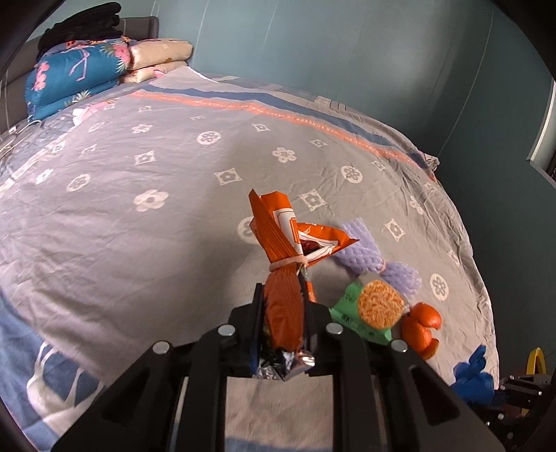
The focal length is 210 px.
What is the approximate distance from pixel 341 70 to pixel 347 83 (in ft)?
0.343

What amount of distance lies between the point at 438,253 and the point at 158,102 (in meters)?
0.763

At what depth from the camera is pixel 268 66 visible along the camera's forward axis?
1.175 metres

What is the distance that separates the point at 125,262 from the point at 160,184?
13.2cm

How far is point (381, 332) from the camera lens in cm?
16.8

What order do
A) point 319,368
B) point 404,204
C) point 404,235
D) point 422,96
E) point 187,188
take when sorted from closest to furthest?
point 319,368 → point 187,188 → point 404,235 → point 404,204 → point 422,96

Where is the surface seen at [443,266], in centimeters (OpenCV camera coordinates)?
(29.1, 5.4, 29.0)

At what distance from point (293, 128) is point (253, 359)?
506 mm

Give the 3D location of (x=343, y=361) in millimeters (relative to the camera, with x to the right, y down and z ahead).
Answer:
(22, 42, 62)

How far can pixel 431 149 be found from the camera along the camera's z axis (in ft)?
3.874

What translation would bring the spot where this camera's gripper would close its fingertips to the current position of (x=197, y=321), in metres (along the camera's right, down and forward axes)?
(-0.069, 0.039, 0.035)

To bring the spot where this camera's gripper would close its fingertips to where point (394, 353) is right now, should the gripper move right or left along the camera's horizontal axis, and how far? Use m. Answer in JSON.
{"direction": "right", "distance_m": 0.043}

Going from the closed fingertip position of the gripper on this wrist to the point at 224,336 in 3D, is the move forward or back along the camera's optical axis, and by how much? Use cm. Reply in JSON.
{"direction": "back", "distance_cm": 5.6}

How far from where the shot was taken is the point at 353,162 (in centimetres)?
41.2

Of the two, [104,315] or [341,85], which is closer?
[104,315]

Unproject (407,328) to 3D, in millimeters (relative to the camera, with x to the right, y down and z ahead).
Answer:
(143, 101, 188)

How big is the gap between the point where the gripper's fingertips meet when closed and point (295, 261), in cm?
2.2

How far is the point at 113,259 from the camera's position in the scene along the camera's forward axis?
175 mm

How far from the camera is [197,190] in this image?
276mm

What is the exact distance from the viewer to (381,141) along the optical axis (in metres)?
0.556

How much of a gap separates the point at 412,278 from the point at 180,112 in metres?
0.570

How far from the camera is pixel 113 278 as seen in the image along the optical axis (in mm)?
162

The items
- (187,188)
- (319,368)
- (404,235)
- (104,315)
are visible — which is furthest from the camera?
(404,235)

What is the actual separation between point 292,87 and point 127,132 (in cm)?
131.2

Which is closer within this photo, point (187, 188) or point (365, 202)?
point (187, 188)

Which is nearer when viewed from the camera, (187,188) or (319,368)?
(319,368)

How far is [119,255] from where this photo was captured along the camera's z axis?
0.592 ft
